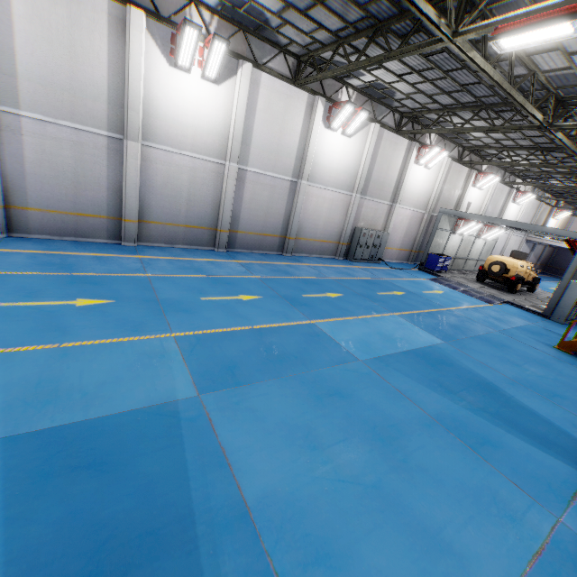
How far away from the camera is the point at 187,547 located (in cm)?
293

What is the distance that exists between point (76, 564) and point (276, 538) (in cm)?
190

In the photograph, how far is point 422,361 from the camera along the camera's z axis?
7.79m

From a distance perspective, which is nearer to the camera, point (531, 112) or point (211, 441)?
point (211, 441)

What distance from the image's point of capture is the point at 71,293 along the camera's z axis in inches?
287

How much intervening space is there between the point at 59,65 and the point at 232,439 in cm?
1243

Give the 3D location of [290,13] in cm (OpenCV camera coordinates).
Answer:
(8, -948, 993)

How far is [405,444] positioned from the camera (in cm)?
486

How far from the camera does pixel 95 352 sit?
17.7 ft

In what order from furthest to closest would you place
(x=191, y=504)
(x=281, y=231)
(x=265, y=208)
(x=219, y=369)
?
1. (x=281, y=231)
2. (x=265, y=208)
3. (x=219, y=369)
4. (x=191, y=504)

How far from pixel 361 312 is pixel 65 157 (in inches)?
466

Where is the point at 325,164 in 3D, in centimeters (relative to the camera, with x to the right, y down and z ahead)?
(205, -678, 1579)

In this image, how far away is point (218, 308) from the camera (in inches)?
324

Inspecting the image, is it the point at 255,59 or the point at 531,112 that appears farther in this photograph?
the point at 255,59

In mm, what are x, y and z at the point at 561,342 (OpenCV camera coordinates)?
(10472, 2060, 11078)

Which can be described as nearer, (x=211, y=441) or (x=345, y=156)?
(x=211, y=441)

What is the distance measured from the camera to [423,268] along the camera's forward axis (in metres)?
21.2

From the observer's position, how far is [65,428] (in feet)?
12.7

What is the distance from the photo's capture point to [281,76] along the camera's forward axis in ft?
42.2

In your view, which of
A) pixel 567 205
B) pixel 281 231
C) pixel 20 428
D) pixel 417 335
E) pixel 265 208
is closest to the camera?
pixel 20 428

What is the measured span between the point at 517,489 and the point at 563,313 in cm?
1501

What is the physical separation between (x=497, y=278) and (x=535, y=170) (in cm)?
1204

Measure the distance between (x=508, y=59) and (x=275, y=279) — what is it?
1102cm
